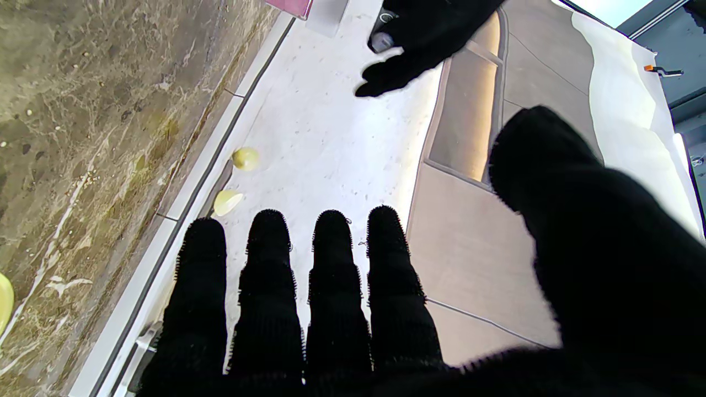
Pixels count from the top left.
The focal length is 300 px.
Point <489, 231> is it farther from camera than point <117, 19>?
yes
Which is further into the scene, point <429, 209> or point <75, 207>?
Point <429, 209> is further.
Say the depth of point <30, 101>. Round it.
Approximately 16cm.
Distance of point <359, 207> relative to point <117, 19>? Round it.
Around 37cm, point to point.
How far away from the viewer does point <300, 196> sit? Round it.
Somewhere near 49cm.
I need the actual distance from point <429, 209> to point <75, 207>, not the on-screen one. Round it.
Approximately 48cm.
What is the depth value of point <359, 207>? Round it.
About 50cm from the camera.
